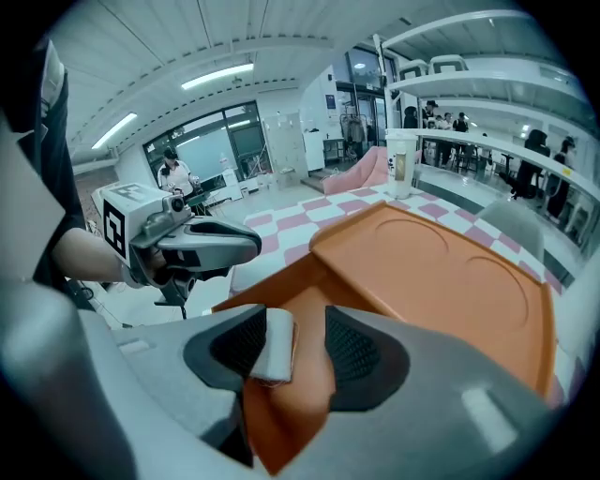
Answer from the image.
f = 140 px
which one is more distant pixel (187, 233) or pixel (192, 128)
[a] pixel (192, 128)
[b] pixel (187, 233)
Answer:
a
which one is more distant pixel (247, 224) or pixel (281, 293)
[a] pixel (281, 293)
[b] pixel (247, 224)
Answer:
b
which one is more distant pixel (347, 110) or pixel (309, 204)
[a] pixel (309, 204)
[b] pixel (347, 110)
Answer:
b
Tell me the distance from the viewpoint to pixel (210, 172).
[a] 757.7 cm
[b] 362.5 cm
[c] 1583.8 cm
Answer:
b
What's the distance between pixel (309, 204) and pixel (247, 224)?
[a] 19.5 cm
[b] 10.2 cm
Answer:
a
